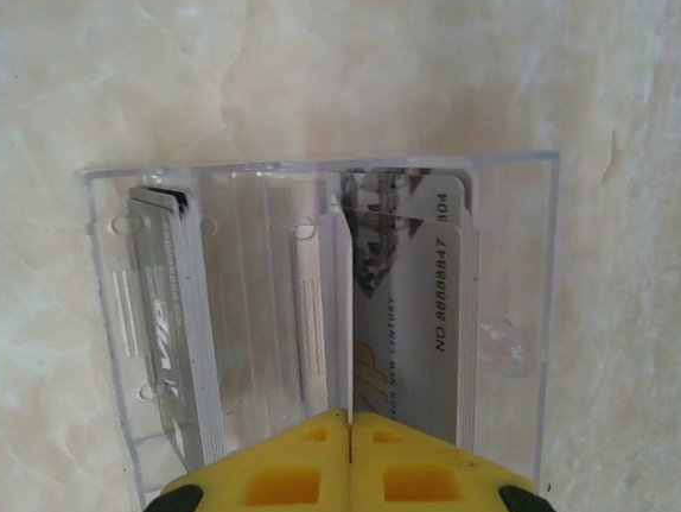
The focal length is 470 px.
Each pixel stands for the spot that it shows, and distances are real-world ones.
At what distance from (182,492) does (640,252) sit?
292 mm

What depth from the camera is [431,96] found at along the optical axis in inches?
7.70

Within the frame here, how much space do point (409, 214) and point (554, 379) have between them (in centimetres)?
20.1

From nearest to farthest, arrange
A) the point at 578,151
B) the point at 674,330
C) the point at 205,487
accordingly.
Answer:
the point at 205,487 < the point at 578,151 < the point at 674,330

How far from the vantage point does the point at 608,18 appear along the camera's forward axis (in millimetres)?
228

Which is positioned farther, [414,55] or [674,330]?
[674,330]

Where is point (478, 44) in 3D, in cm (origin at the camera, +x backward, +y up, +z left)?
(-20.0, 9.1, -6.0)

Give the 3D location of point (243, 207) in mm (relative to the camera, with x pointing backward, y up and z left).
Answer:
(-172, 18, 35)

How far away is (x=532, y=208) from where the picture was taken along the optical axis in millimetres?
231

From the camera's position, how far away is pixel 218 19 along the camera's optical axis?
157mm

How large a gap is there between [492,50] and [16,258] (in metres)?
0.200

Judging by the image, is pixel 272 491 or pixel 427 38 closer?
pixel 272 491

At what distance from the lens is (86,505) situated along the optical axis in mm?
169

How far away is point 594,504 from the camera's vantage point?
0.303 metres

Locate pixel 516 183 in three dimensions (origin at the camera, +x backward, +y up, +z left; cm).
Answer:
(-22.3, 3.5, -8.5)

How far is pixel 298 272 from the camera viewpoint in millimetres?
184

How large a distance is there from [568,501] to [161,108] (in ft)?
1.051

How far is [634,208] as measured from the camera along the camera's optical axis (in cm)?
26.3

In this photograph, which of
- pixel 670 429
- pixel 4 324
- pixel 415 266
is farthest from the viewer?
pixel 670 429

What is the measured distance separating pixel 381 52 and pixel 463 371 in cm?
13.2

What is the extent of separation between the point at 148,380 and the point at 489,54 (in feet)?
0.635

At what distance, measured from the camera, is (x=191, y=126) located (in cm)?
16.0

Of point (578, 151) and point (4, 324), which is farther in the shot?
point (578, 151)
